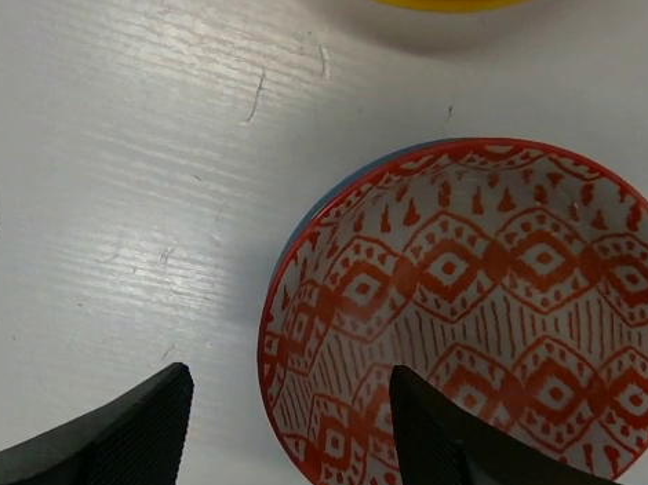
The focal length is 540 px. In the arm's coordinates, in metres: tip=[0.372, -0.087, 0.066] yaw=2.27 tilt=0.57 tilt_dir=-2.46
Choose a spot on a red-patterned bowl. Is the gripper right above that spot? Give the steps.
Red-patterned bowl: at (499, 266)
Where the gripper would land: (289, 362)
Error right in the image ≈ 0.070 m
Error up in the image ≈ 0.022 m
Image right, in the arm's axes = (cos(yaw), sin(yaw)) = (cos(2.27), sin(2.27)) = (-0.644, 0.765)
Image up, in the arm's axes = (-sin(yaw), cos(yaw)) = (-0.765, -0.644)
Move = error right × image right + error up × image up = 0.070 × (-0.644, 0.765) + 0.022 × (-0.765, -0.644) = (-0.062, 0.039) m
New position = tip + move = (0.372, -0.087) + (-0.062, 0.039) = (0.310, -0.048) m
Length of the move = √((-0.062)² + 0.039²) = 0.073 m
Lined up (within 0.02 m)? 0.073 ≥ 0.02, so no
